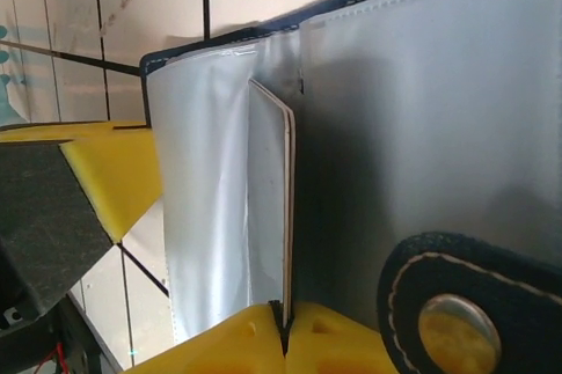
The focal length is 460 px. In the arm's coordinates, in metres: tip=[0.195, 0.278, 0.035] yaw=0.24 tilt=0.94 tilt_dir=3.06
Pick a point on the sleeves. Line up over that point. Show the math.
Sleeves: at (438, 100)
Going straight down, the gripper lands at: (347, 304)
Offset right in the image ~ 0.022 m
Offset up in the image ~ 0.047 m
Image right, in the arm's axes = (cos(yaw), sin(yaw)) = (cos(0.24), sin(0.24)) = (0.971, 0.238)
Image up, in the arm's axes = (-sin(yaw), cos(yaw)) = (-0.238, 0.971)
Move = offset right * image right + offset up * image up = 0.022 * (0.971, 0.238) + 0.047 * (-0.238, 0.971) = (0.010, 0.051) m
Goal = tip + move = (0.195, 0.278) + (0.010, 0.051) = (0.205, 0.329) m
Distance to move = sqrt(0.010**2 + 0.051**2) = 0.052 m
Already lined up (within 0.02 m)? 0.052 >= 0.02, so no
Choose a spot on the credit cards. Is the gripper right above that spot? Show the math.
Credit cards: at (287, 204)
Going straight down, the gripper lands at: (347, 304)
Offset right in the image ~ 0.008 m (measured parallel to the ground, though from here the point appears left of the landing spot)
Offset up in the image ~ 0.030 m
Image right, in the arm's axes = (cos(yaw), sin(yaw)) = (cos(0.24), sin(0.24)) = (0.971, 0.238)
Image up, in the arm's axes = (-sin(yaw), cos(yaw)) = (-0.238, 0.971)
Move = offset right * image right + offset up * image up = 0.008 * (0.971, 0.238) + 0.030 * (-0.238, 0.971) = (0.001, 0.031) m
Goal = tip + move = (0.195, 0.278) + (0.001, 0.031) = (0.196, 0.309) m
Distance to move = sqrt(0.001**2 + 0.031**2) = 0.031 m
Lined up (within 0.02 m)? 0.031 >= 0.02, so no
